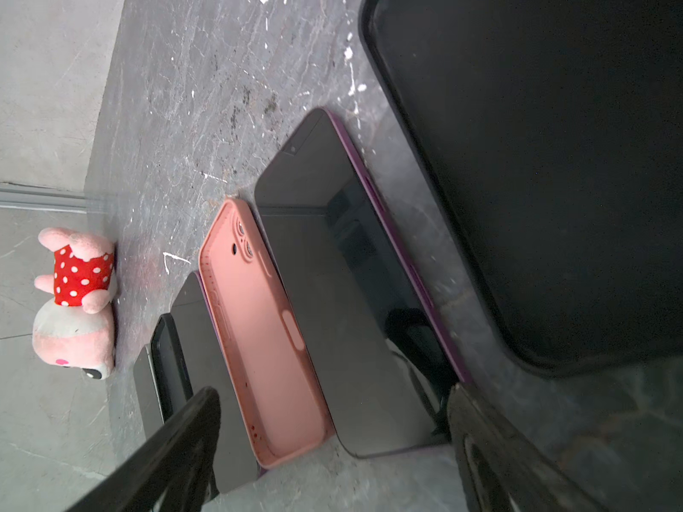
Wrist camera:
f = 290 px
Query: How much left-right adjustment before the fingers are lined up with the pink silicone case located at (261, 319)?
1. right 0.05 m
2. left 0.05 m
Result: 2
Query: Moving forward 0.05 m along where it's aimed, does the hand stay short of the pink silicone case?
1. No
2. Yes
Result: 2
